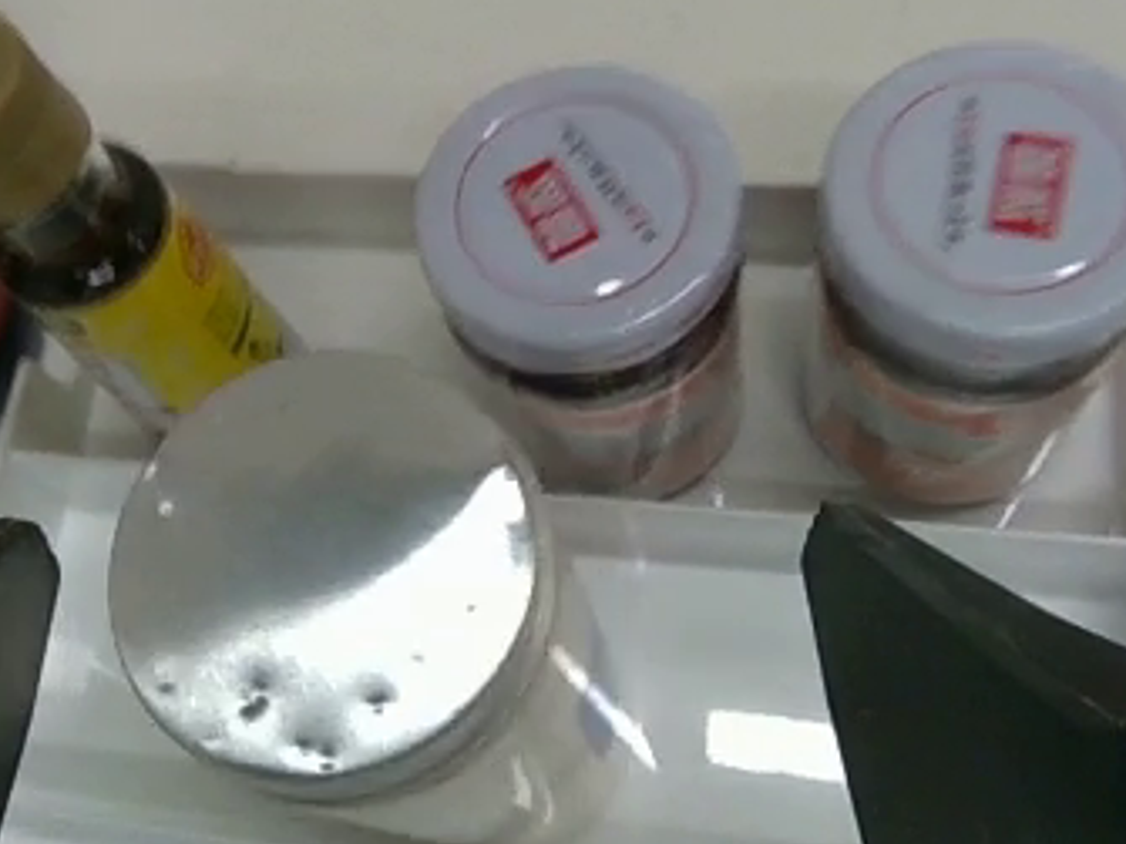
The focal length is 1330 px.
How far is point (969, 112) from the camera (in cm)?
23.7
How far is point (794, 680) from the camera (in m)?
0.298
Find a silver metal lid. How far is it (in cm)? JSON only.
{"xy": [334, 580], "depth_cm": 18.8}
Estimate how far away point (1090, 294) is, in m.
0.220
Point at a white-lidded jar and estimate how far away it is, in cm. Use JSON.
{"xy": [579, 193], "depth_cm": 24.6}
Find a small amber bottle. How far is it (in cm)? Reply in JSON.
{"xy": [95, 243], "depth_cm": 24.4}
